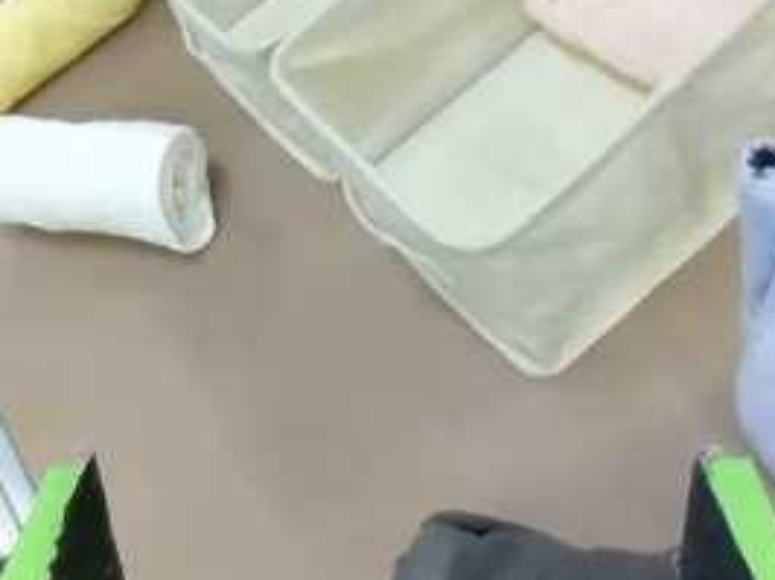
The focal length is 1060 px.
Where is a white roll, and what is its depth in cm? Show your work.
Location: (97, 179)
Edge pixels: (83, 230), (101, 124)
Span in the image = sqrt((101 - 83)^2 + (230 - 124)^2) = 108 px
True span ≈ 7.9 cm
Distance from the camera = focal length * true span / span in the image = 1060 * 7.9 / 108 = 77.5 cm
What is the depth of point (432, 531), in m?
0.505
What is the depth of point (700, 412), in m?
0.562
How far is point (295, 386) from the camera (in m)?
0.669
